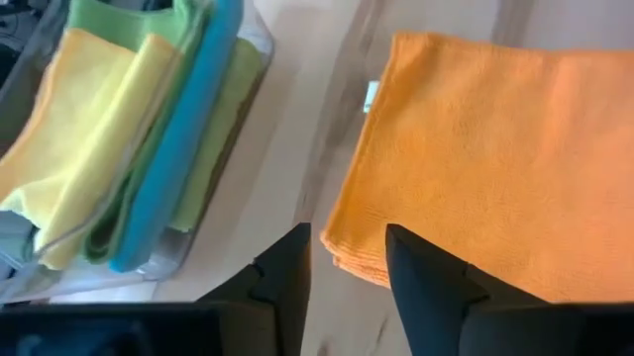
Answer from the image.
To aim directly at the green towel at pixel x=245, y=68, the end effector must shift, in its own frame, up.
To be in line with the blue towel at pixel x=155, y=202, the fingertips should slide 117 millimetres left.
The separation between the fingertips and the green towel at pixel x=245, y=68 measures 188 millimetres.
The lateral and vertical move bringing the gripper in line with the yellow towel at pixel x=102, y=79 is 176 millimetres left and 46 millimetres up.
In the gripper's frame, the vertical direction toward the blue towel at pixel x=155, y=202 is down.
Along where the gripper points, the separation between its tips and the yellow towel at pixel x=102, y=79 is 156 millimetres.
